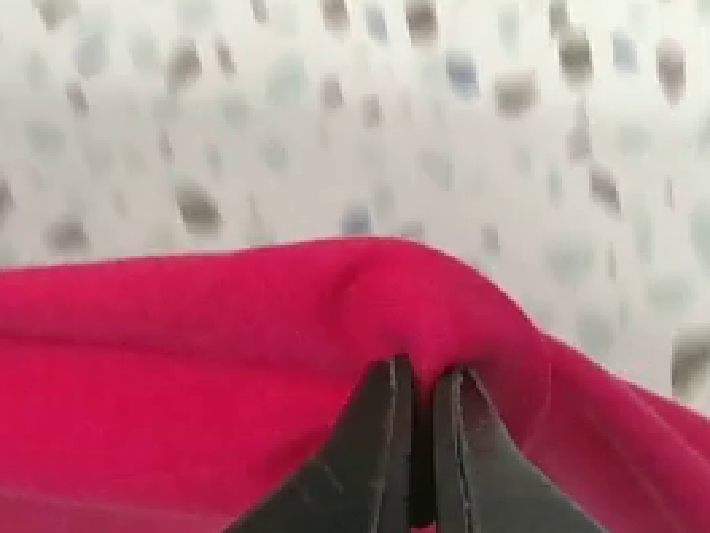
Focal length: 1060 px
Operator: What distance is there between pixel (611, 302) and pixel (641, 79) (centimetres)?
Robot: 9.8 centimeters
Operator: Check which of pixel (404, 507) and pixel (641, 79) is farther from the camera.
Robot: pixel (641, 79)
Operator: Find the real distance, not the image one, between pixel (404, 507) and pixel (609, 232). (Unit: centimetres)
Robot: 35.7 centimeters
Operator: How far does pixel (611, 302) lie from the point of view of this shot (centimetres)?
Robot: 42.5 centimeters
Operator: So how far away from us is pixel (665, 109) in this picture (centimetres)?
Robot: 43.7 centimeters
